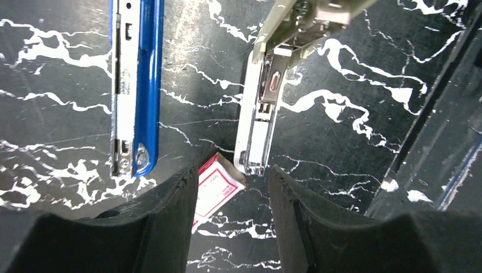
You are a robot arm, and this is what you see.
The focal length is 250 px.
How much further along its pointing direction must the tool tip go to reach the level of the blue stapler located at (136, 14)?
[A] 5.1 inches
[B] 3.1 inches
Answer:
[B]
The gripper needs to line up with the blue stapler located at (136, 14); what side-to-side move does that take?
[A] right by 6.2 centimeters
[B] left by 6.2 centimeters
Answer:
[B]
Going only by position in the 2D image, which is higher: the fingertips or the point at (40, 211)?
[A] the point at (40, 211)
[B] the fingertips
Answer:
[B]
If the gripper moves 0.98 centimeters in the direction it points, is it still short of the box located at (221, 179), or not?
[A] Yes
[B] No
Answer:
[A]
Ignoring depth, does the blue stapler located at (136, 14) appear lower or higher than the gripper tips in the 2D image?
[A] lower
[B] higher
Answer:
[B]
